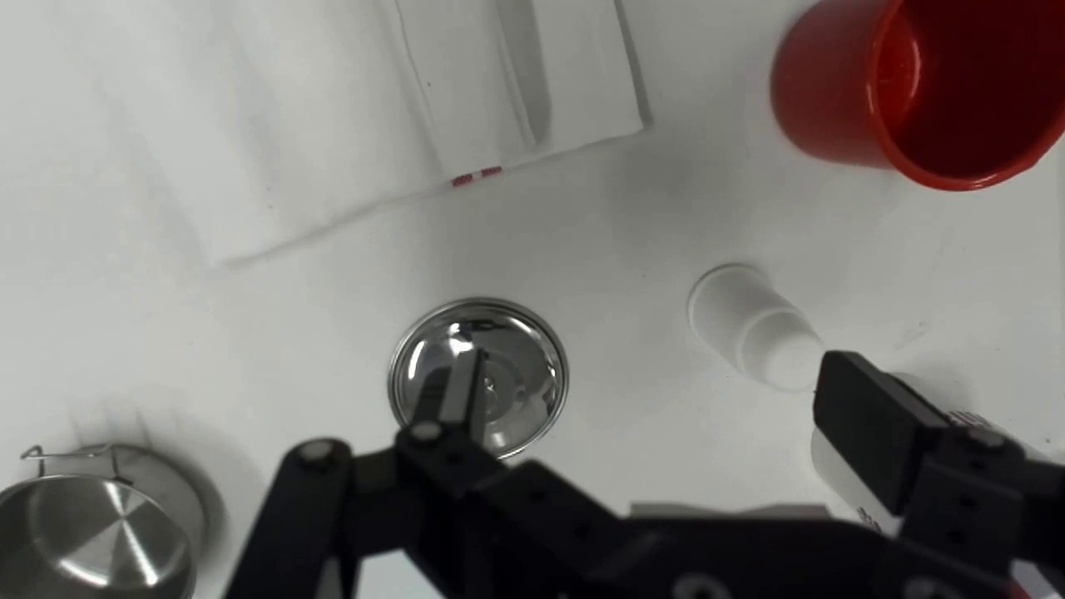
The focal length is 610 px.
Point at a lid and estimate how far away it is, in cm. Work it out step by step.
Position in the image: (524, 358)
Edge pixels: (398, 344), (564, 399)
Apparent span = √((564 − 398)² + (399 − 344)²) = 175 px
Real span ≈ 9.2 cm
Distance from the camera = focal length × real span / apparent span = 610 × 9.2 / 175 = 32.1 cm
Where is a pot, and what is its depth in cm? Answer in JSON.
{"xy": [117, 525], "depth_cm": 31.5}
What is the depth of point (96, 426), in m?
0.304
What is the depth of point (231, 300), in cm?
29.3
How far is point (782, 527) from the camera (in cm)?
9.5
